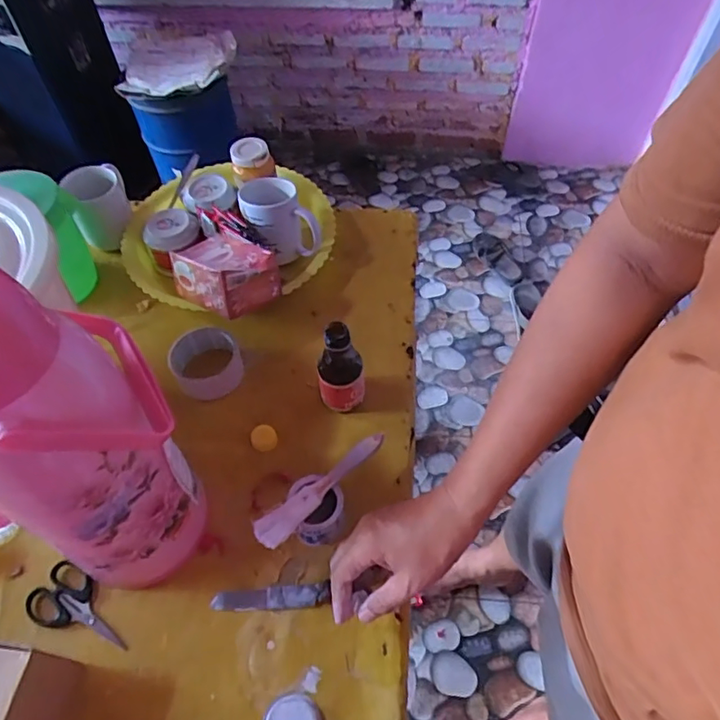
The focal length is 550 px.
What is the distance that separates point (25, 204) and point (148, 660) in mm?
447

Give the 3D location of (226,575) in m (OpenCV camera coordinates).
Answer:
(-0.139, 0.223, 0.566)

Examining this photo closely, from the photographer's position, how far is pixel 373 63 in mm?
1889

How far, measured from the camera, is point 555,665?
61.5cm

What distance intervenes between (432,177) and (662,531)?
6.303ft

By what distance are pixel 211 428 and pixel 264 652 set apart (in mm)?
260

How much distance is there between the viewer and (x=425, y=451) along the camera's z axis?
141.2 centimetres

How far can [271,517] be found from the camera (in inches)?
20.86

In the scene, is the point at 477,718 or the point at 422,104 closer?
the point at 477,718

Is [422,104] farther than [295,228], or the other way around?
[422,104]

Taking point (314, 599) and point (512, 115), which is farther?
point (512, 115)

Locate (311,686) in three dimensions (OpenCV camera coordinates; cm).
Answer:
(-4.5, 30.4, 50.7)

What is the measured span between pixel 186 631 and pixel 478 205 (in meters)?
1.728

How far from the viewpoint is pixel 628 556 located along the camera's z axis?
31.6 cm

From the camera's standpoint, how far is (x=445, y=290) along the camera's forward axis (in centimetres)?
172.8

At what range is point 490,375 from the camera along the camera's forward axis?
1.558 metres

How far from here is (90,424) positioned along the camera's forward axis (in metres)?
0.358

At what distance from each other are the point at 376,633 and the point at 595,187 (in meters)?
1.893

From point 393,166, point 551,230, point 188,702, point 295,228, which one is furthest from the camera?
point 393,166

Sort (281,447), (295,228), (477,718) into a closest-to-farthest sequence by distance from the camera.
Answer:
(281,447) → (295,228) → (477,718)

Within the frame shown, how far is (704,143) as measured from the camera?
297mm

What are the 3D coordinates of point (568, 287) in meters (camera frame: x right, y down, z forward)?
(0.156, -0.054, 0.409)

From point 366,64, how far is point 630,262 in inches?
70.71
